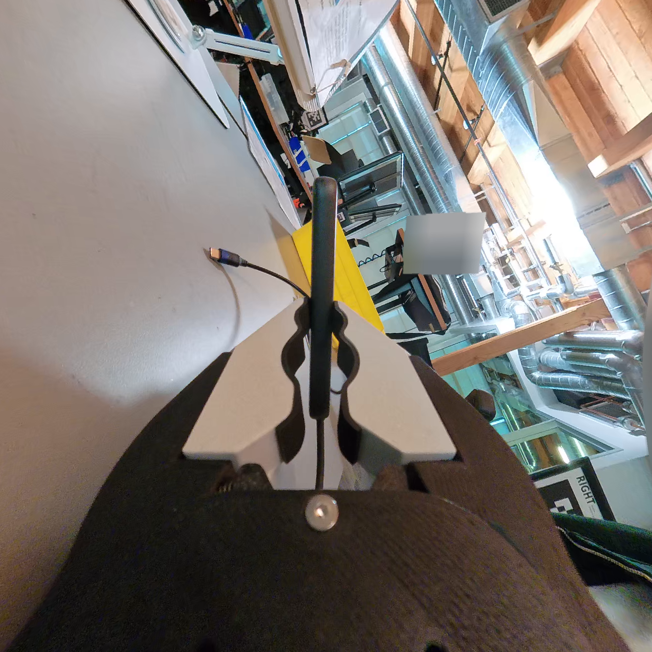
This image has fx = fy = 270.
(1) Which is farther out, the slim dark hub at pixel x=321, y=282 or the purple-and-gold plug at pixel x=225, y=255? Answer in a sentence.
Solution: That's the purple-and-gold plug.
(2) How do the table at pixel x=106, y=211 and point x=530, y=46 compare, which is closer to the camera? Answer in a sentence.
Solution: That's the table at pixel x=106, y=211.
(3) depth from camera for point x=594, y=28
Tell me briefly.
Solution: Depth: 2370 mm.
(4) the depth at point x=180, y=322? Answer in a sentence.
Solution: It's 145 mm away.
